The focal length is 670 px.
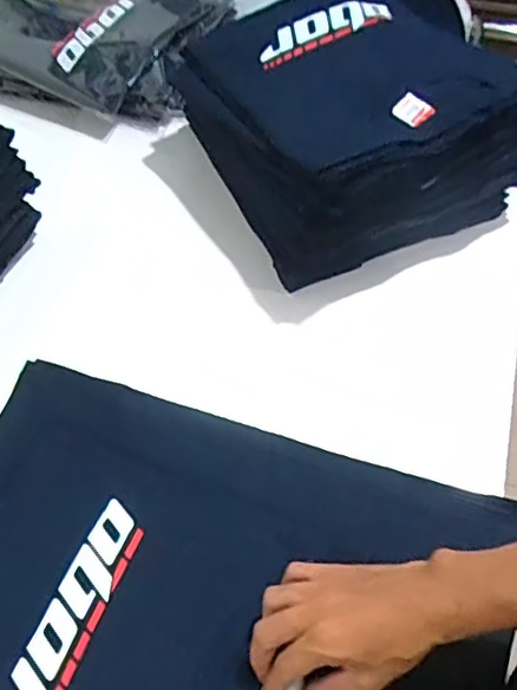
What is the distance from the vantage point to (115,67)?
3.051 feet

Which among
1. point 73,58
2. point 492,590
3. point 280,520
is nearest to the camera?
point 492,590

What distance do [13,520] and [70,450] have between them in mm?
80

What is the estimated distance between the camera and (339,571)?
1.706ft

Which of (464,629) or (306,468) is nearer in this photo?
(464,629)

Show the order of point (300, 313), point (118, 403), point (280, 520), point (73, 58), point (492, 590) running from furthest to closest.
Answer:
point (73, 58) → point (300, 313) → point (118, 403) → point (280, 520) → point (492, 590)

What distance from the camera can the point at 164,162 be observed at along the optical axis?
88.4 cm

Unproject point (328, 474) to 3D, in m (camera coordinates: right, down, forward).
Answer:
(0.066, 0.121, 0.629)

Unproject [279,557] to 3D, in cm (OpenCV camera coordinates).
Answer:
(1.8, 18.5, 58.5)

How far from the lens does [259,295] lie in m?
0.76

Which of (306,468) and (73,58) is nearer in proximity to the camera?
(306,468)

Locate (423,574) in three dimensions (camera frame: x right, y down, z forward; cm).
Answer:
(11.9, 16.7, 49.0)

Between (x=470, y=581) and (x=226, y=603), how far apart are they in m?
0.21

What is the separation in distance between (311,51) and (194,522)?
1.740 ft

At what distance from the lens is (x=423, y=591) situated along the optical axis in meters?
0.48

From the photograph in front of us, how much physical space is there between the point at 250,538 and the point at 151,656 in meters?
0.13

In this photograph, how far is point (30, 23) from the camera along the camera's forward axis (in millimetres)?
953

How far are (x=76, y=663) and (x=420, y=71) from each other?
26.93 inches

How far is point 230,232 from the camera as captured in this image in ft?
2.70

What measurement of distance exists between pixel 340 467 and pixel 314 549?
0.08 meters

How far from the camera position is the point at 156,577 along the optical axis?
1.895 feet

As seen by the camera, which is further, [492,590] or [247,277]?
[247,277]

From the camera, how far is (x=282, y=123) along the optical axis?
2.462ft
